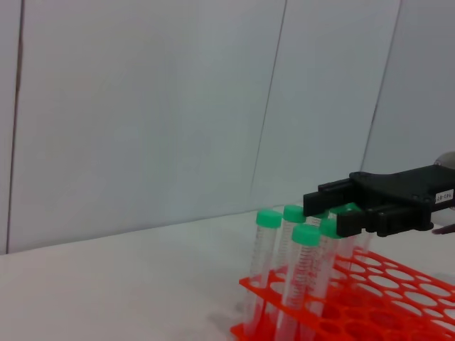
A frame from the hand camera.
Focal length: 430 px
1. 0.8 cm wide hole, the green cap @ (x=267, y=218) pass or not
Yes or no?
no
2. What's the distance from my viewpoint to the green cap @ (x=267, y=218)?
34.4 cm
